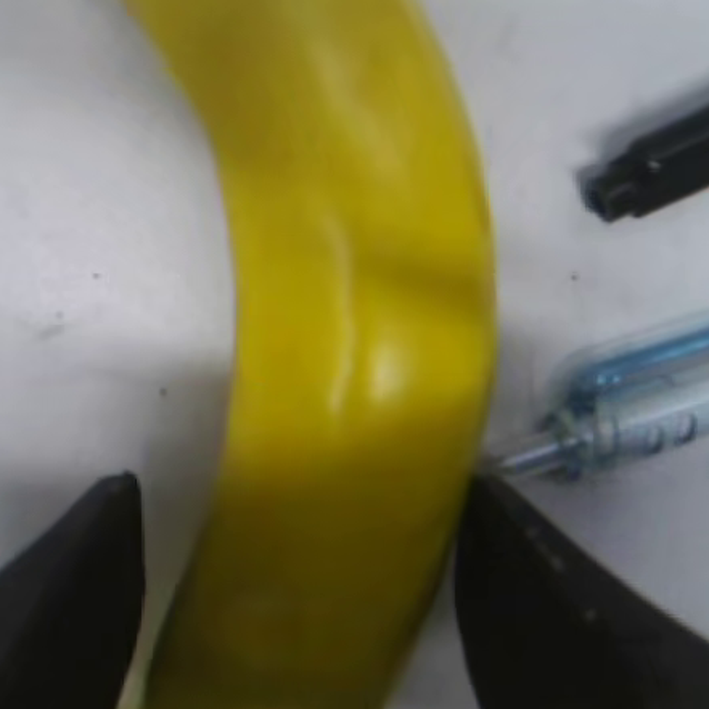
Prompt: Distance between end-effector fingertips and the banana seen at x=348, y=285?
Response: 45 millimetres.

